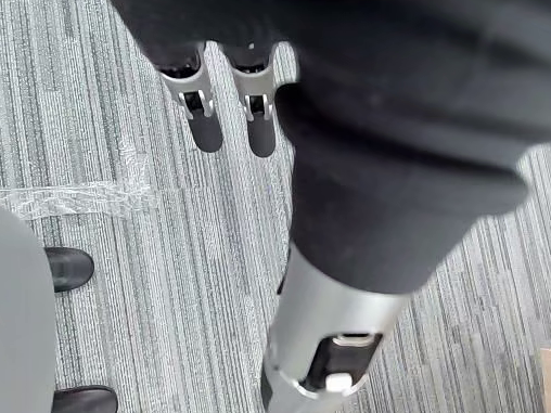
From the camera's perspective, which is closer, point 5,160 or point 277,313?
point 277,313

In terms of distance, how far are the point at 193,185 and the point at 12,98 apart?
0.295 metres

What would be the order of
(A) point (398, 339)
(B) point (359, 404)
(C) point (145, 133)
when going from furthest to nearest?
(A) point (398, 339) → (B) point (359, 404) → (C) point (145, 133)

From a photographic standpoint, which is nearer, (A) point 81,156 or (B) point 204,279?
(A) point 81,156

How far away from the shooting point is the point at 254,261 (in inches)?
26.56

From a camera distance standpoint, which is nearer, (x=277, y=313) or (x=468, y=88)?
(x=468, y=88)

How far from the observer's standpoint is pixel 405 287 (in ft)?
0.196

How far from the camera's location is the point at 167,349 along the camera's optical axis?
57.5cm

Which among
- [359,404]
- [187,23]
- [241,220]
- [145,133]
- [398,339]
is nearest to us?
[187,23]

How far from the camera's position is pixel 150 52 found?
0.095m

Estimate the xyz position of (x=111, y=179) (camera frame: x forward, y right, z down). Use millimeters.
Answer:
(575, -274, -46)

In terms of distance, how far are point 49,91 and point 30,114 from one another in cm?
4.7

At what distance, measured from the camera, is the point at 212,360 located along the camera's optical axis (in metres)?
0.606

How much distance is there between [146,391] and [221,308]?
0.174m

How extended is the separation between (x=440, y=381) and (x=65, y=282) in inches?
37.15

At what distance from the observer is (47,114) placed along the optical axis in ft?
1.797

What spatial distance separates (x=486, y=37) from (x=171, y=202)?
0.615 metres

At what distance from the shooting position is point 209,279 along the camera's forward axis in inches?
24.64

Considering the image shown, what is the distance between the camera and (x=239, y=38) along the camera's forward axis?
2.72 inches

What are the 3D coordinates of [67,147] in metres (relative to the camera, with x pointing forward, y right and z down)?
(0.553, -0.331, -0.094)

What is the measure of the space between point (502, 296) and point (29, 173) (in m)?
1.373

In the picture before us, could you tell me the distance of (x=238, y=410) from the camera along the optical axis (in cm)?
61.3

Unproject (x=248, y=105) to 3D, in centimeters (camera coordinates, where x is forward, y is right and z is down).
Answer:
(15.0, -1.2, -4.6)
